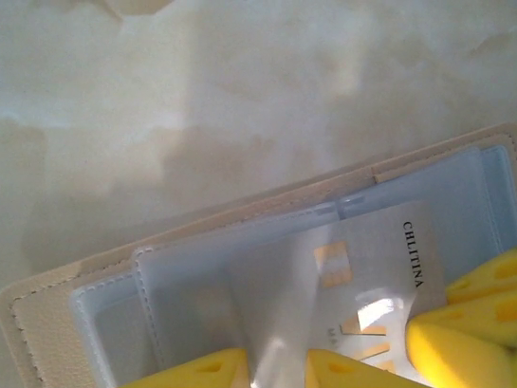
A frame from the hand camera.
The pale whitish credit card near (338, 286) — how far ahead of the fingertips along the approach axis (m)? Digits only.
0.013
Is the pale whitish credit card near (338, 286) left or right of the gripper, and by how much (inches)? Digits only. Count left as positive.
-0.7
